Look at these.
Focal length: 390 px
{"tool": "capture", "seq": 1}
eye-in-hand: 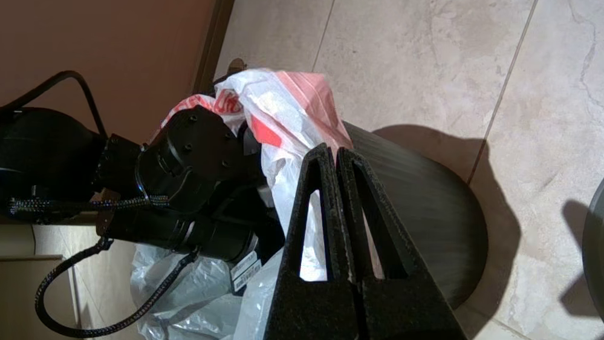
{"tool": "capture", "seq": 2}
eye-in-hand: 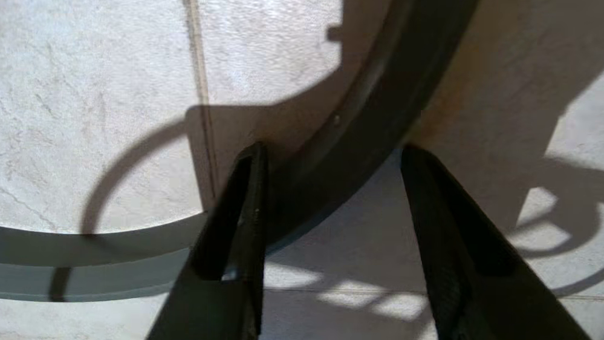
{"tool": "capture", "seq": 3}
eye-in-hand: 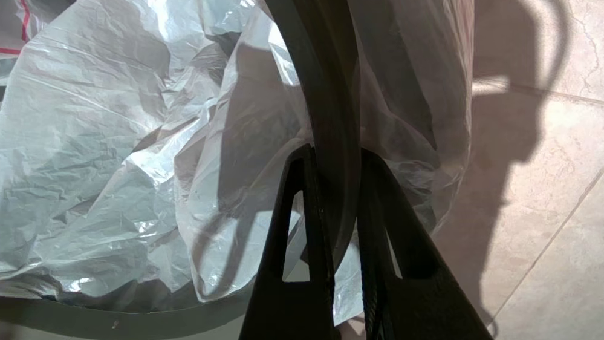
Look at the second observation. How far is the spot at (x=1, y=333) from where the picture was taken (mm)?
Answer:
roughly 187 mm
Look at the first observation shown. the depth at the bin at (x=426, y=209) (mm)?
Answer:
roughly 322 mm
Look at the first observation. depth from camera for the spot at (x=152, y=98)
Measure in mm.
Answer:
roughly 797 mm
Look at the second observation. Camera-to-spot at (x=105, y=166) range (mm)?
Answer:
roughly 129 mm
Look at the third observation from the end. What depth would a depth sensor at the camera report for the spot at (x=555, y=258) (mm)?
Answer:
roughly 364 mm
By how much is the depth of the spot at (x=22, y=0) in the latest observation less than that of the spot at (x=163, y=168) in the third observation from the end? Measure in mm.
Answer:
57 mm
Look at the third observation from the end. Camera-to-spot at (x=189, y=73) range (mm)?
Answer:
roughly 826 mm
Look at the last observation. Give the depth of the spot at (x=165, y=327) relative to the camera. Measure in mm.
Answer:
roughly 189 mm
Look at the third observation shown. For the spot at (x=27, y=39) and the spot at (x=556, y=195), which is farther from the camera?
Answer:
the spot at (x=556, y=195)
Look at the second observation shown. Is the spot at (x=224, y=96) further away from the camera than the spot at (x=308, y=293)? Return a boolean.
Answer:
false
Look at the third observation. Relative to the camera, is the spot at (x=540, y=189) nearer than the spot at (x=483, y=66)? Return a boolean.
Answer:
false
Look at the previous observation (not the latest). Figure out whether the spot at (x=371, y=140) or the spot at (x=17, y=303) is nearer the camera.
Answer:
the spot at (x=371, y=140)
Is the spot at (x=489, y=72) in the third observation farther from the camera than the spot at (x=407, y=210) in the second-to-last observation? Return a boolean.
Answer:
true
